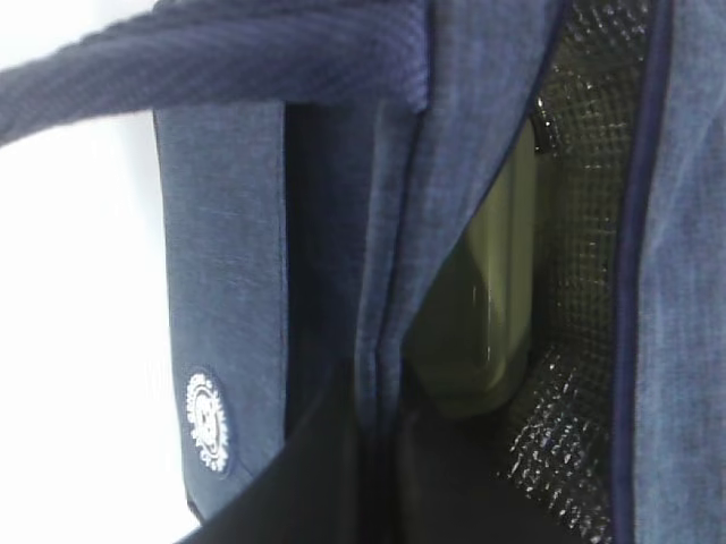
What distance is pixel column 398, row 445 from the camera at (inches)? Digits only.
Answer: 3.3
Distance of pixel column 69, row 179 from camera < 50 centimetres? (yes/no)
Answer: Yes
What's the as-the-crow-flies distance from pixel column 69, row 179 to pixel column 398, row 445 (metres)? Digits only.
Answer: 0.210
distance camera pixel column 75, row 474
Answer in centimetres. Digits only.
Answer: 25.8
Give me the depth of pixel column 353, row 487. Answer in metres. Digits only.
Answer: 0.074
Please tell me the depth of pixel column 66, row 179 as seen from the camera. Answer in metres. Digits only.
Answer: 0.237
